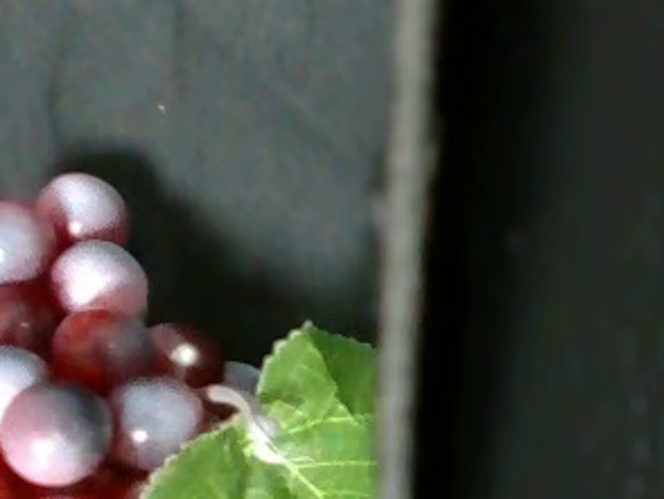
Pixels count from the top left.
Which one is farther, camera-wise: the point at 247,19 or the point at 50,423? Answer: the point at 247,19
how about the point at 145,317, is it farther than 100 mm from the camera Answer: yes
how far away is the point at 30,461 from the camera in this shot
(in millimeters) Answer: 237 mm
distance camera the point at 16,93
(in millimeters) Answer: 310 mm
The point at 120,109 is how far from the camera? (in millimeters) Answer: 306 mm
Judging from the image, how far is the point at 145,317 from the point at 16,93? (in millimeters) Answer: 65 mm
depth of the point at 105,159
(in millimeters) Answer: 306 mm
